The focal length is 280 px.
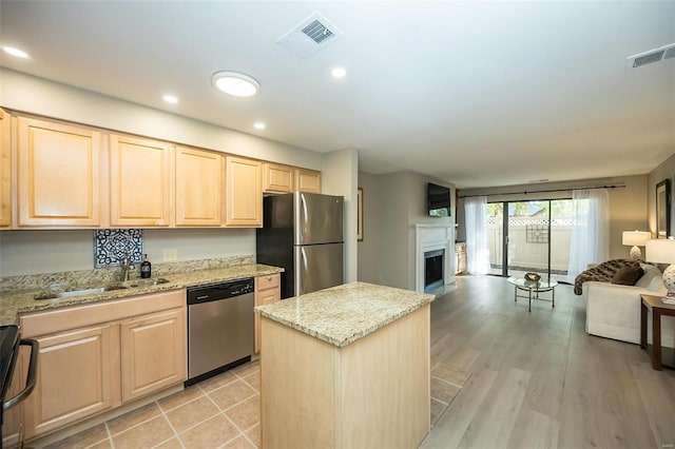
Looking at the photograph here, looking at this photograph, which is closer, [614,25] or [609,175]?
[614,25]

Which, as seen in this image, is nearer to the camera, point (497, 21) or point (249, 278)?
point (497, 21)

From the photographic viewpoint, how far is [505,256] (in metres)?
7.39

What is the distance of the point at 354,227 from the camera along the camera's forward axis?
365cm

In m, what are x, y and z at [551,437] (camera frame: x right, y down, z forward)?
(1.41, 1.41, 1.82)

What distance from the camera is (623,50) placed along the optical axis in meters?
1.61

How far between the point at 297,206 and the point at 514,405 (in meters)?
2.56

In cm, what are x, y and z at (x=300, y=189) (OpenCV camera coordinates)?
(-49, -46, 362)

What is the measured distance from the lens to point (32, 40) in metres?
1.54

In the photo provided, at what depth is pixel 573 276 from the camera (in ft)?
20.5

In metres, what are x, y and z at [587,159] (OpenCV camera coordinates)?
(3.88, -1.00, 4.27)

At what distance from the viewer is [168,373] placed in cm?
223

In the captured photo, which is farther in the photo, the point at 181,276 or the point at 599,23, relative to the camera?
the point at 181,276

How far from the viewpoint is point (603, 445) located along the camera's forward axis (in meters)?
1.76

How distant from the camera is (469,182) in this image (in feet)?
22.3

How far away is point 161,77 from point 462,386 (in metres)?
3.42

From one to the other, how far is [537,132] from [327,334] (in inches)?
127

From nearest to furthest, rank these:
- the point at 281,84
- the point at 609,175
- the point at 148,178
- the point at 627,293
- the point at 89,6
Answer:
the point at 89,6 < the point at 281,84 < the point at 148,178 < the point at 627,293 < the point at 609,175

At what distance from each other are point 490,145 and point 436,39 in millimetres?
2507

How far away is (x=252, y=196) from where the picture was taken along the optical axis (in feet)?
10.3

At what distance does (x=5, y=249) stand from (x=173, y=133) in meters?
1.46

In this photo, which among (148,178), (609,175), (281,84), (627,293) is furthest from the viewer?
(609,175)

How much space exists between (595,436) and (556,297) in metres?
4.19
